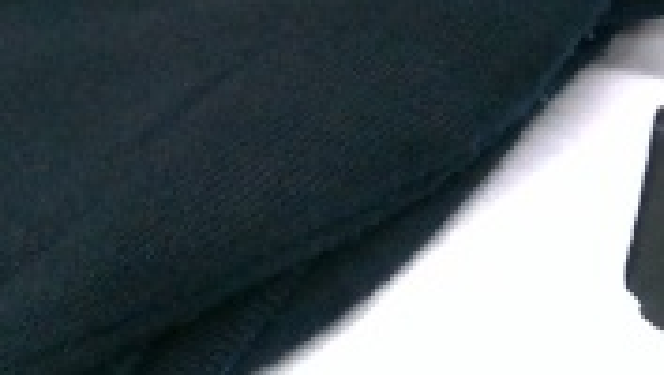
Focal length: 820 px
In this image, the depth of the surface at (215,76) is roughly 17 cm.
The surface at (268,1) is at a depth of 18 cm.
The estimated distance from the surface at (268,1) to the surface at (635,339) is 10 cm.
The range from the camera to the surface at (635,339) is 16 cm.
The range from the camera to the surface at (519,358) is 16 cm.
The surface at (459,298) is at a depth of 16 cm.
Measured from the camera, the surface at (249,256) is 15 cm away.
